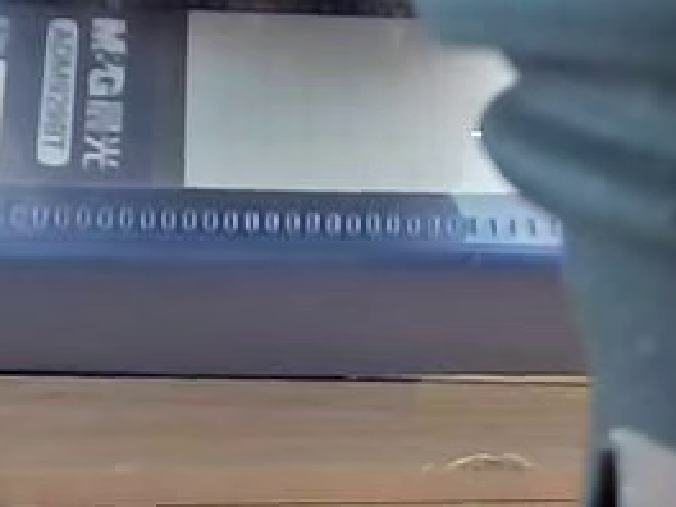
**Question:** Given 3 centimetres, is the spot at [521, 180] nearer the camera than that?
**Answer:** nope

**Question:** Given 5 centimetres, is the spot at [57, 400] nearer the camera than that?
**Answer:** nope

**Question:** Given 3.9 centimetres, is the spot at [597, 487] nearer the camera than that?
**Answer:** nope

